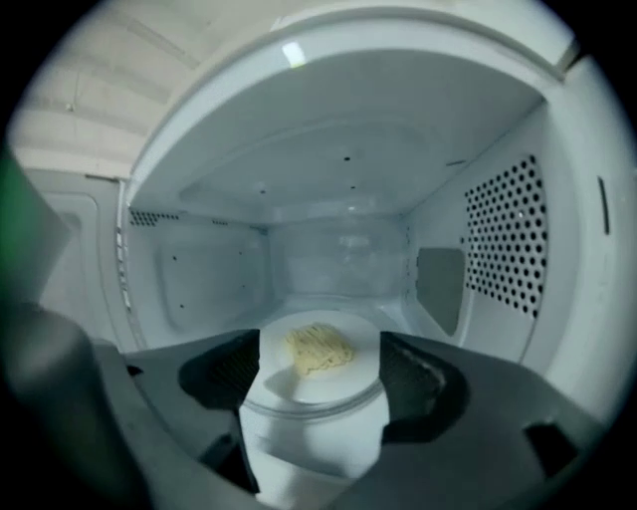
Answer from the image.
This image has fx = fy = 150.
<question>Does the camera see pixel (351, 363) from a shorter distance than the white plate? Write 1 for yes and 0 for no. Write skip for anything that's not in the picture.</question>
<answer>0</answer>
